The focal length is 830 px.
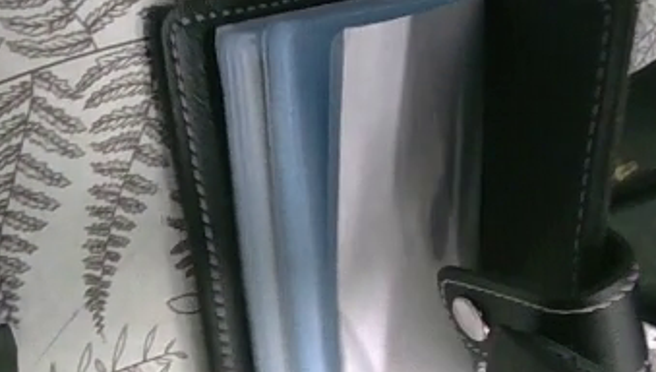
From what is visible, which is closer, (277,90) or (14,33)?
(14,33)

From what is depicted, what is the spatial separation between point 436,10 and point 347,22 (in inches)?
0.76

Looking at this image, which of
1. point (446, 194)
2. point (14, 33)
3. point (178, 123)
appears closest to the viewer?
point (14, 33)

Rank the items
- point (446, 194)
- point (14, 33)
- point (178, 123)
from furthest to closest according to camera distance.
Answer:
point (446, 194)
point (178, 123)
point (14, 33)

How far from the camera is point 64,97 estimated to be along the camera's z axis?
0.15 meters

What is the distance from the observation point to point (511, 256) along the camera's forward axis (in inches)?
7.36

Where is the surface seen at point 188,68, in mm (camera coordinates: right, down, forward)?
(-26, -22, 156)

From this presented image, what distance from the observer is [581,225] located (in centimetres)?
16.6

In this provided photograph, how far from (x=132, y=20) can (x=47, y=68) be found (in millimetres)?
19

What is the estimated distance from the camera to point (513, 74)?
178 millimetres

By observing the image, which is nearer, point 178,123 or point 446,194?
point 178,123

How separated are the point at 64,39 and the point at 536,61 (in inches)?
3.62

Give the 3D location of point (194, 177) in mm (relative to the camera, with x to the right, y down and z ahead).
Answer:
(-27, -2, 163)

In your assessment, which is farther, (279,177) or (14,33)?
(279,177)

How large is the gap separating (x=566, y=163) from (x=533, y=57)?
0.074ft

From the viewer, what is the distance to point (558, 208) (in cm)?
17.1

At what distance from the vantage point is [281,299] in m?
0.18

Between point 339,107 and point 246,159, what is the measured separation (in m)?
0.02

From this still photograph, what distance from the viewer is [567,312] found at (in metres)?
0.16

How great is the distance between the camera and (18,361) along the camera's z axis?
0.490 feet

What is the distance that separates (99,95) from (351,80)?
0.157 ft

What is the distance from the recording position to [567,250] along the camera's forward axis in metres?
0.17

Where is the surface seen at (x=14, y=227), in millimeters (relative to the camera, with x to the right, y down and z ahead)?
(-56, 7, 144)
